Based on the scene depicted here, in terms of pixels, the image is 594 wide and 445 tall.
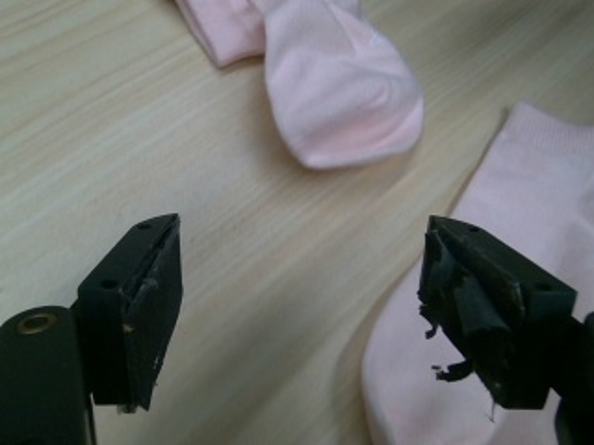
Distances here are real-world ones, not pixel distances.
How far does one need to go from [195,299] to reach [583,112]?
202 millimetres

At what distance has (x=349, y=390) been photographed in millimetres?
131

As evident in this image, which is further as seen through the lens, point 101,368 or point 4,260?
point 4,260

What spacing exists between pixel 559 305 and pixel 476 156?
12.4 centimetres

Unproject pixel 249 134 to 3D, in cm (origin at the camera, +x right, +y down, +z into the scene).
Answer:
(-1.9, -3.5, 15.8)

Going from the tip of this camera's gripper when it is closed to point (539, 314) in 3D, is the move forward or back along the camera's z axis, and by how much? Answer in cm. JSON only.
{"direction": "back", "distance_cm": 4.6}

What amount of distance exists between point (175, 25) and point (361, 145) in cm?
9.6

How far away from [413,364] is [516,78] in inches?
5.90

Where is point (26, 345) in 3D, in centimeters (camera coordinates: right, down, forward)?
(-4.1, 1.9, 5.8)

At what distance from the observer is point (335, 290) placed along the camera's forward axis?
0.142 metres

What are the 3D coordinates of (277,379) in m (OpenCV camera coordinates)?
(-0.006, 0.050, 0.128)

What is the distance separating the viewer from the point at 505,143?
18.1 cm

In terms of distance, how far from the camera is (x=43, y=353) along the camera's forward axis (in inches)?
2.22

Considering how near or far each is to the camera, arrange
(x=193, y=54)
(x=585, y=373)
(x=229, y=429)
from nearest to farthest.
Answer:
1. (x=585, y=373)
2. (x=229, y=429)
3. (x=193, y=54)

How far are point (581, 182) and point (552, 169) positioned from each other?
0.013m

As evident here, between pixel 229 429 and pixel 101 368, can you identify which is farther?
pixel 229 429

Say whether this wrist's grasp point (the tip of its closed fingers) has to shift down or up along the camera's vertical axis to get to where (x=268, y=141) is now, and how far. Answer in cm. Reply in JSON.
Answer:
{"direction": "up", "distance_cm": 3.9}

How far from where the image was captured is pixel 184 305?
129 millimetres

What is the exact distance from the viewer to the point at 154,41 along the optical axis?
165mm

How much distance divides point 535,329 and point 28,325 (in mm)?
83

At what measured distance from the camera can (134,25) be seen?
0.544ft

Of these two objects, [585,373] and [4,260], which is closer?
[585,373]

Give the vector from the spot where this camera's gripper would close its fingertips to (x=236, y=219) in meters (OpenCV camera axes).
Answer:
(-0.023, -0.009, 0.030)

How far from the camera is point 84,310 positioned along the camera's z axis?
2.52 inches

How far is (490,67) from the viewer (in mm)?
201

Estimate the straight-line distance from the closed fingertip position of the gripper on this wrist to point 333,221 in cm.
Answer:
4.1

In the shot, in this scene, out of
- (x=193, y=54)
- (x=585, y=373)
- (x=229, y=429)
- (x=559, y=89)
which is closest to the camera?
(x=585, y=373)
